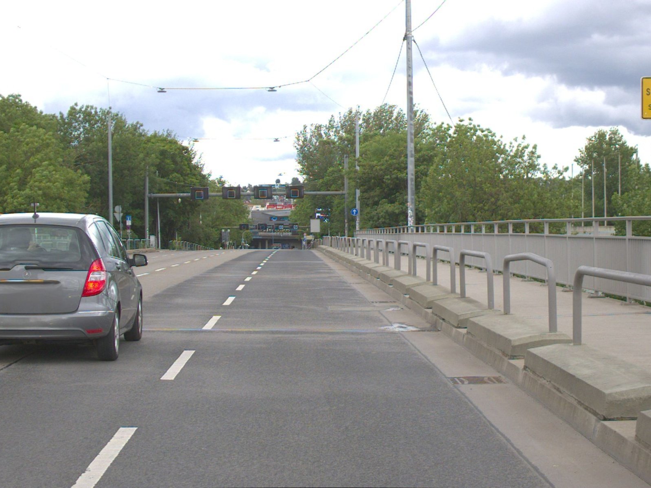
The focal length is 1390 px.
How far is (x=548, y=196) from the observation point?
61235mm

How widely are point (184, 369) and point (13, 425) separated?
379 cm

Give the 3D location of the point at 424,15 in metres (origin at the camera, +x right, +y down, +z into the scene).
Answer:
(4.53, -10.42, 63.99)

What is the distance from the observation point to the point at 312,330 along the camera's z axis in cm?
1875

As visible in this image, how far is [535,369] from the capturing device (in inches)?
495

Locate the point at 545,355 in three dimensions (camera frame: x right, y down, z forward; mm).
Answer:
(1920, 969, 12196)

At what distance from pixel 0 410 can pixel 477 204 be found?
2082 inches

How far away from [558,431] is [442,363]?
467cm

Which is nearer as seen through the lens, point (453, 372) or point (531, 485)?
point (531, 485)

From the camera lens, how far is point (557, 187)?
64008mm

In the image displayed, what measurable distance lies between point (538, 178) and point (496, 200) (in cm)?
471

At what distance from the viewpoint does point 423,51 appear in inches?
2519

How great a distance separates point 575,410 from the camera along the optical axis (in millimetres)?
10478

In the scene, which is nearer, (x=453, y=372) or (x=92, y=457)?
(x=92, y=457)

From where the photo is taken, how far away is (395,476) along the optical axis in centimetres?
825

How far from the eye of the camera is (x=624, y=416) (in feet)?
30.4

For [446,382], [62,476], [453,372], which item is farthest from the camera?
[453,372]

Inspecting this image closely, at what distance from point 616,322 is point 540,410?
671cm

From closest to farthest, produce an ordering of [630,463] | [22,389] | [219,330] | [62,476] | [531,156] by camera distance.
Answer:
[62,476]
[630,463]
[22,389]
[219,330]
[531,156]

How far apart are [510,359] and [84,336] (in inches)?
165

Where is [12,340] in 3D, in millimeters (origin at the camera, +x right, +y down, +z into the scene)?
(-3034, 932, 13472)

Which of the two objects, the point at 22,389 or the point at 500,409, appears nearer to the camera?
the point at 500,409

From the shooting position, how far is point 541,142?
214ft
